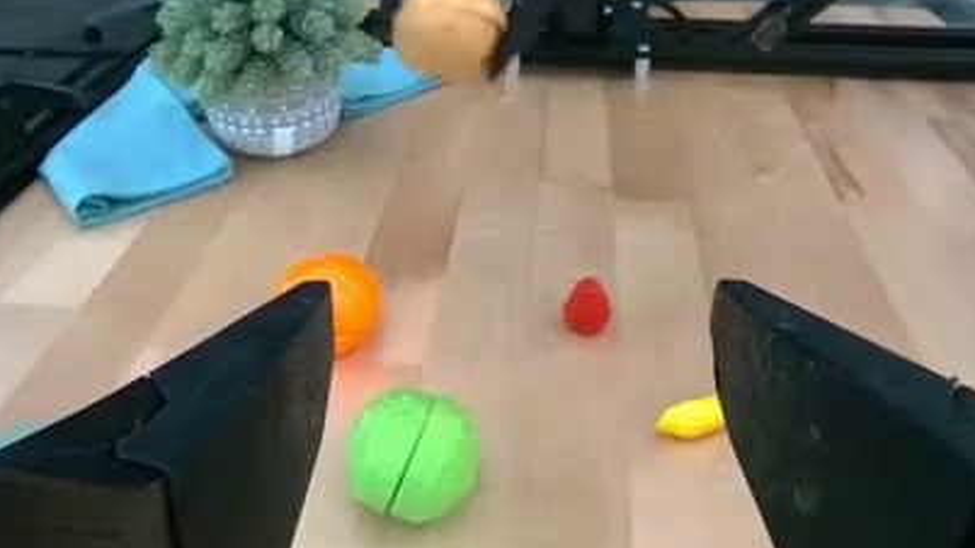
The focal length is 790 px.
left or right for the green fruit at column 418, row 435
Looks like left.
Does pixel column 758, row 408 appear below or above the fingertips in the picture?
Pixel column 758, row 408 appears below the fingertips in the picture.
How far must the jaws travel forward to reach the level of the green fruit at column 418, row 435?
14.2cm ahead.
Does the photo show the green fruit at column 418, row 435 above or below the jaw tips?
The green fruit at column 418, row 435 appears below the jaw tips in the photo.
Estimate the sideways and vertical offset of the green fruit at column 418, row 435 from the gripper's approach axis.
Go 2.2cm to the left and 12.9cm down.
